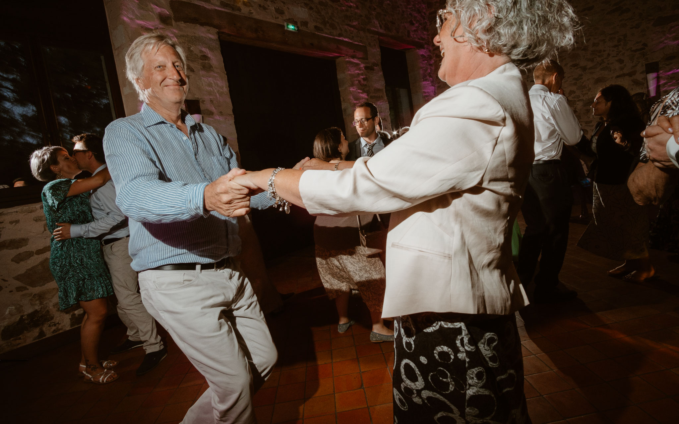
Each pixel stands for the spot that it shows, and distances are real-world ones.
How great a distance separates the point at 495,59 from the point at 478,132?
335mm

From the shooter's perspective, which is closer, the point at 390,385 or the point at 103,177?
the point at 390,385

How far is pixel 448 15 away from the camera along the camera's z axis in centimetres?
107

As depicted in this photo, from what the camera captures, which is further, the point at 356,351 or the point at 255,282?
the point at 255,282

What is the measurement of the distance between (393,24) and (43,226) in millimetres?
7997

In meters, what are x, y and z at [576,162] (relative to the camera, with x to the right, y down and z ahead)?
(3.52, -0.74, 5.07)

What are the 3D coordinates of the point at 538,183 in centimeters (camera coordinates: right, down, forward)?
(175, -25, 300)

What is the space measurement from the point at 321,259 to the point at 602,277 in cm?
300

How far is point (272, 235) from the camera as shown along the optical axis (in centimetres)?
594

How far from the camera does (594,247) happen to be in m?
3.51

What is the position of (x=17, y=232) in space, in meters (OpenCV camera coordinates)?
(-3.36, 0.21, 3.57)

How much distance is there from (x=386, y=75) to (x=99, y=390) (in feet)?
27.3

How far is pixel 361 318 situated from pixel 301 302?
907 mm

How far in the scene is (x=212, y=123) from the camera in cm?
488

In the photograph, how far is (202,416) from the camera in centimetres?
156

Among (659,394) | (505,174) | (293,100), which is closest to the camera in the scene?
(505,174)

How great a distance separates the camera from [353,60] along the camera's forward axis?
727 cm

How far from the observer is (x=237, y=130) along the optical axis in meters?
5.46

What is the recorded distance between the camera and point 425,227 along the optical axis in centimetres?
98

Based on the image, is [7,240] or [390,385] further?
[7,240]

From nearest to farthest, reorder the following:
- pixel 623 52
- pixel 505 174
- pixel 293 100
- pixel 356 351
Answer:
pixel 505 174, pixel 356 351, pixel 293 100, pixel 623 52

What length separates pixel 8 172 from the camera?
3676 millimetres

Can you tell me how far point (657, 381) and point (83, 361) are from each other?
14.1 feet
